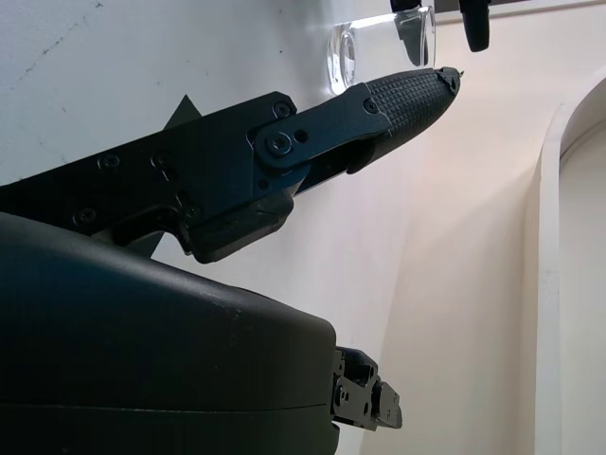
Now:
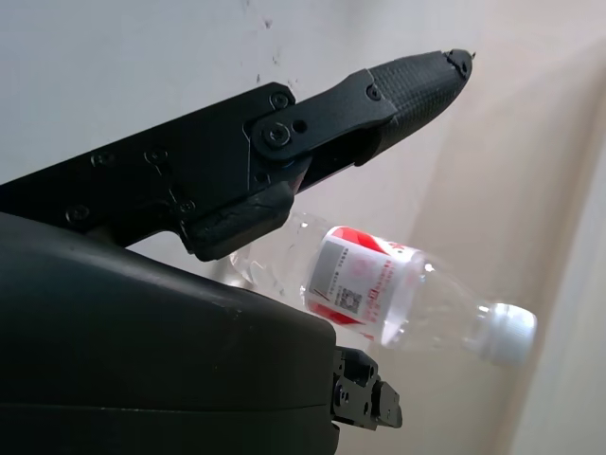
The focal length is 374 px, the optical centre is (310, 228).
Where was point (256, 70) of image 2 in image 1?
hidden
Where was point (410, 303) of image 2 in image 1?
out of view
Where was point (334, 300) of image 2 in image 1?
out of view
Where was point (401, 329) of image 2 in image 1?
out of view
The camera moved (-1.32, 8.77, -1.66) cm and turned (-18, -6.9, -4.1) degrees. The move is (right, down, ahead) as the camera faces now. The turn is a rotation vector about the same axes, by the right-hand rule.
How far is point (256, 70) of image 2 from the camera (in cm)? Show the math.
In image 1: hidden, so can't triangulate
Estimated depth ≈ 22.4 cm
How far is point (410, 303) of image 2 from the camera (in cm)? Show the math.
In image 1: out of view, so can't triangulate
Estimated depth ≈ 19.3 cm
